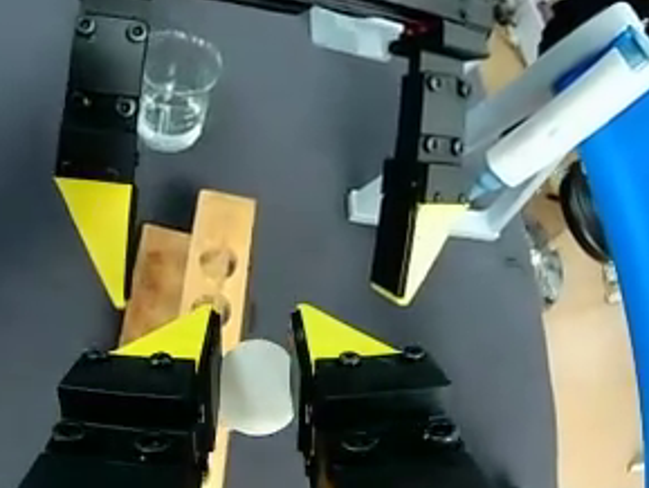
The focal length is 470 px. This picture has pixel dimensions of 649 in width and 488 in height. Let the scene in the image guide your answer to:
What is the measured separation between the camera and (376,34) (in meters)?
0.496

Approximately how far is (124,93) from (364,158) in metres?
0.361

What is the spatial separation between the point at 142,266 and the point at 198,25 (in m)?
0.279

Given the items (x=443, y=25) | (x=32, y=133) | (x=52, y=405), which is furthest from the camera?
(x=32, y=133)

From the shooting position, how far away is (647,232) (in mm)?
201

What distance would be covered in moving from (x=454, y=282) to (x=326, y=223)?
135mm

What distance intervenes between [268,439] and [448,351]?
171 mm

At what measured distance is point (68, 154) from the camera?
0.338 ft

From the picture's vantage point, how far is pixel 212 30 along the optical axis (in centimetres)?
45.2

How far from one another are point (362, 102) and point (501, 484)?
407 mm

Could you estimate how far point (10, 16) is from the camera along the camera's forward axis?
0.361 meters

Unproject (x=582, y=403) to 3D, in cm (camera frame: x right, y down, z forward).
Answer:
(90.8, 60.3, 142.9)

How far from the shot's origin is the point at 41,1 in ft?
1.256

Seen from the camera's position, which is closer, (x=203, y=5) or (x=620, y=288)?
(x=620, y=288)

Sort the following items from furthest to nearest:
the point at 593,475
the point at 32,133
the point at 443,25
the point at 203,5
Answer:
1. the point at 593,475
2. the point at 203,5
3. the point at 32,133
4. the point at 443,25

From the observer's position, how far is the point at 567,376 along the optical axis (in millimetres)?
1447

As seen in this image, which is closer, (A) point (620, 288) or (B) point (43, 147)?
(A) point (620, 288)

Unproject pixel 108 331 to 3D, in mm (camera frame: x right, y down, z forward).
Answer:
(-147, 67, 305)

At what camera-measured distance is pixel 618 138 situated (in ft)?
0.733

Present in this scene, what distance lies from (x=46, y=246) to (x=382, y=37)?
41.1 centimetres

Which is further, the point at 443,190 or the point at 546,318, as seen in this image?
the point at 546,318

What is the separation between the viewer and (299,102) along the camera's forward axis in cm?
45.4

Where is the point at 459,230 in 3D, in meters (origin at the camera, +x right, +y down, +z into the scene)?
(0.131, -0.009, 0.449)
